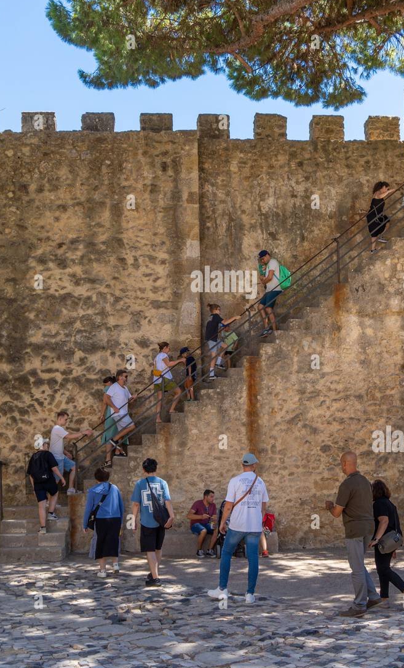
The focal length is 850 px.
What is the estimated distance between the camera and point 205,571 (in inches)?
405

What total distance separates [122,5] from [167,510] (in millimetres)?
8163

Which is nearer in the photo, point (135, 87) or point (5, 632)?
point (5, 632)

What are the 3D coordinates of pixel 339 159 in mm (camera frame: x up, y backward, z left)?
(2895, -13975, -2268)

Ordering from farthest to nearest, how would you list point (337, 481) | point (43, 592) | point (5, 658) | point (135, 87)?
point (135, 87) > point (337, 481) > point (43, 592) > point (5, 658)

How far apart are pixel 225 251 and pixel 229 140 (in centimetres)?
184

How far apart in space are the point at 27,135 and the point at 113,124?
4.55ft

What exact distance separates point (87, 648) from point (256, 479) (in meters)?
2.36

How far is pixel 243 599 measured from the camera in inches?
335

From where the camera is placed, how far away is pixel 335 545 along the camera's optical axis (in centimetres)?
1196

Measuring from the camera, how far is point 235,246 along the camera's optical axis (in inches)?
541

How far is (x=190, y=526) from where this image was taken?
11.7m

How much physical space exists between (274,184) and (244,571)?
6.45 meters

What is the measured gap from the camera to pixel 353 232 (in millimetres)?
13830

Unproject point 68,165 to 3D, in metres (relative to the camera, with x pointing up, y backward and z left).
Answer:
(2.68, -13.58, 2.13)

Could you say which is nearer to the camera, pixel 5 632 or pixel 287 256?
pixel 5 632

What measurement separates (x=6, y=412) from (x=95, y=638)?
6.33 meters

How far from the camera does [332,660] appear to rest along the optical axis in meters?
6.25

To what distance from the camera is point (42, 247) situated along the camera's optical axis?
13405 millimetres

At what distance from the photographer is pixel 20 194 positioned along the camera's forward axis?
13525 mm

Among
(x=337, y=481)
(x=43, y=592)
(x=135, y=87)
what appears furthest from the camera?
(x=135, y=87)

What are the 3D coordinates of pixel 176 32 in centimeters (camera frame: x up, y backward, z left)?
(488, -1370, 41)

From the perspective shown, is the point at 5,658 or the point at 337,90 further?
the point at 337,90
